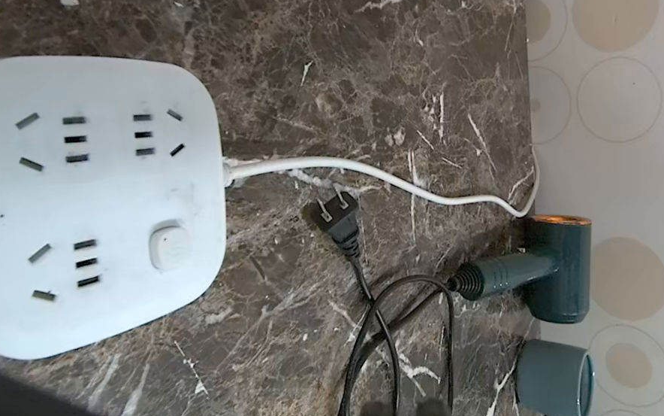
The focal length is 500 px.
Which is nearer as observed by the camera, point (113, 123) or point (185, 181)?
point (113, 123)

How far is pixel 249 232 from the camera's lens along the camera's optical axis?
29.1 centimetres

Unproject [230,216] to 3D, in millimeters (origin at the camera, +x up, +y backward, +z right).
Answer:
(-2, -281, -52)

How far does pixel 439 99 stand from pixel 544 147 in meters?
0.315

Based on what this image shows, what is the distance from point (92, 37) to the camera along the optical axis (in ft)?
0.728

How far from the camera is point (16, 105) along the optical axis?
0.585 feet

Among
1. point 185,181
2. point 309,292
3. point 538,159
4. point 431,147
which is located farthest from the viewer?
point 538,159

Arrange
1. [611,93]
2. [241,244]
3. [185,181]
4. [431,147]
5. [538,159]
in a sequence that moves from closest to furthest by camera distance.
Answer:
[185,181]
[241,244]
[431,147]
[611,93]
[538,159]

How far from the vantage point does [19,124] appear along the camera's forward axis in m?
0.179

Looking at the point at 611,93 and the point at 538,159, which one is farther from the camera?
the point at 538,159

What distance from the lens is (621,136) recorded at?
0.610 m

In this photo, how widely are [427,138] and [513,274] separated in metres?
0.163

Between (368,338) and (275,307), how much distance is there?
96 millimetres

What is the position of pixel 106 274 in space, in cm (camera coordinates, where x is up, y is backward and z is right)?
(-2.1, -20.4, -8.2)

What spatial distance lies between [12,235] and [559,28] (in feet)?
2.158

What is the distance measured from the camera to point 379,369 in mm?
391

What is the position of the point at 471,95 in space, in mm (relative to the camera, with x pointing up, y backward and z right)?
(106, -486, 141)

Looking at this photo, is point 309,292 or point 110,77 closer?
point 110,77

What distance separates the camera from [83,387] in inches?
9.14

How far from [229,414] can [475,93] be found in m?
0.353

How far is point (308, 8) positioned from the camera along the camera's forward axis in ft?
1.024

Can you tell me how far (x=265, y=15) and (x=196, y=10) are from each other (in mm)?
45

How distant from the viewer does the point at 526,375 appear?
1.928ft
